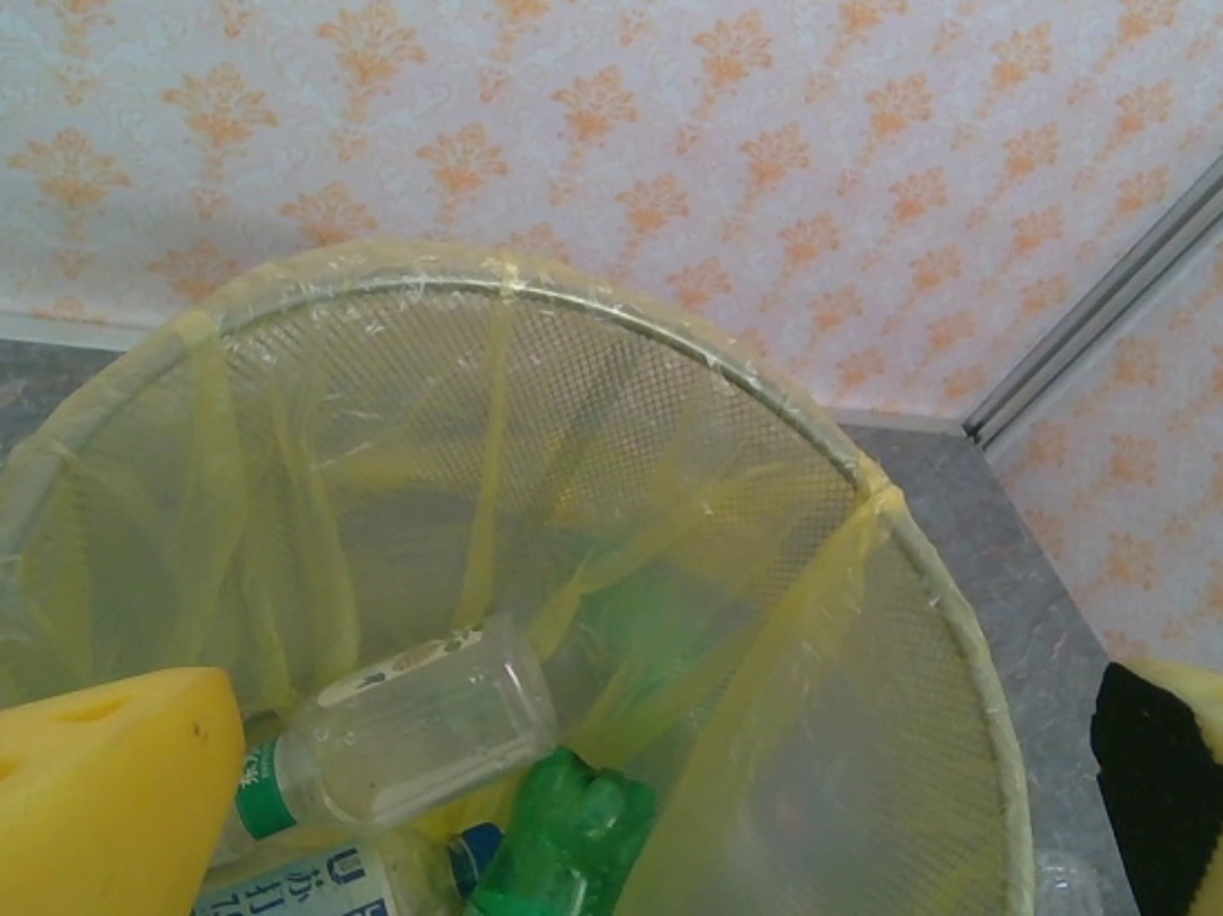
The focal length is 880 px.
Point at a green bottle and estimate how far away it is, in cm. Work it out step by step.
Position in the image: (583, 821)
Endpoints: (509, 828), (625, 879)
Apparent size = sqrt((625 - 509)**2 + (879 - 828)**2) = 127 px
Physical size ~ 5.4 cm
Distance from the camera = focal length * physical size / apparent size = 880 * 5.4 / 127 = 37.4 cm
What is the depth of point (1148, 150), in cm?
73.0
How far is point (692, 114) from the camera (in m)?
0.590
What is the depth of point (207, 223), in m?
0.550
